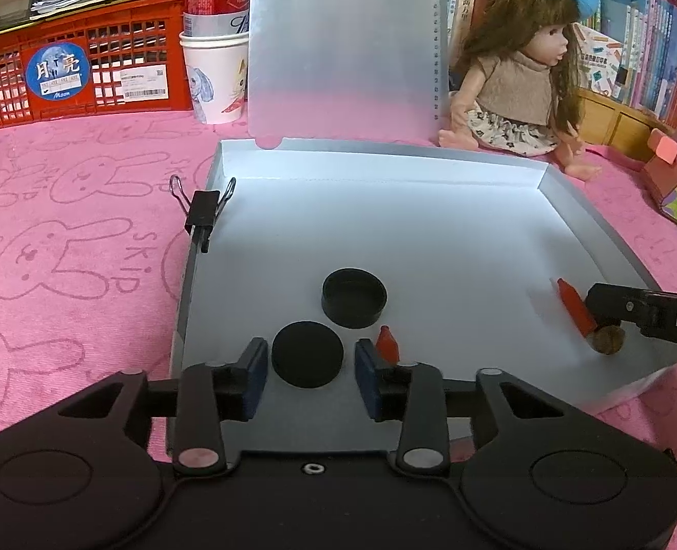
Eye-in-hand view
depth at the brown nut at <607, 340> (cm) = 19.4
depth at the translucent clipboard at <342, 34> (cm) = 34.5
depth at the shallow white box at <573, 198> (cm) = 29.2
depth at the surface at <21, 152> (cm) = 29.8
